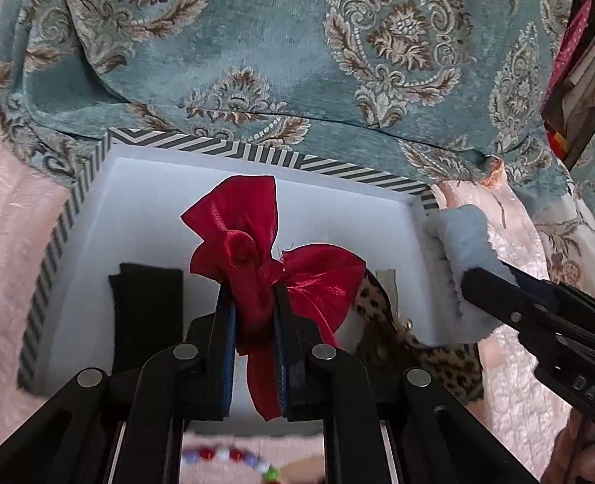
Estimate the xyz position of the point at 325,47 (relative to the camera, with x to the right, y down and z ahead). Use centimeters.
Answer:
(3.8, -20.6, 28.6)

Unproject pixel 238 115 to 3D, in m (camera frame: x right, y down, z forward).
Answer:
(-0.059, -0.130, 0.298)

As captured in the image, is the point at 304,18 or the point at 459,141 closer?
the point at 304,18

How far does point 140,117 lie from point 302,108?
0.173m

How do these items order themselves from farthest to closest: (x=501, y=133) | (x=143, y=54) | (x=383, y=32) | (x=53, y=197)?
1. (x=501, y=133)
2. (x=383, y=32)
3. (x=143, y=54)
4. (x=53, y=197)

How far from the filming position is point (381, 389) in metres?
0.075

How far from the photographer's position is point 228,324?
0.095m

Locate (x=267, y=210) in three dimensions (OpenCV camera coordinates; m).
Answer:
(-0.012, -0.013, 0.125)

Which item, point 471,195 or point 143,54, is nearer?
point 143,54

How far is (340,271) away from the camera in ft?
0.470

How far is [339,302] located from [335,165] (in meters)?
0.179

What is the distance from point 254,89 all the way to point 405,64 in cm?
19.0

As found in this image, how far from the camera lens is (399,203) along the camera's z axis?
33.3cm

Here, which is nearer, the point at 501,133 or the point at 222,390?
the point at 222,390

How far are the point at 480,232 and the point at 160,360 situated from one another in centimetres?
17.8

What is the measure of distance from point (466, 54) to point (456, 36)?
27 millimetres

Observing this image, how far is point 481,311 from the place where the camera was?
15.5 centimetres

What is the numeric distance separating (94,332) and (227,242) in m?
0.138

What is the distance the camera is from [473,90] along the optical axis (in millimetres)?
344

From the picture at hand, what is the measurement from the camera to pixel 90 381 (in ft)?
0.201

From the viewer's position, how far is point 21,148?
20.5 cm

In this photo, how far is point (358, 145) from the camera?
1.152ft

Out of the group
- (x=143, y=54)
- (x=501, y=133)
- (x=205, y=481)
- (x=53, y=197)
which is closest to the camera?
(x=205, y=481)
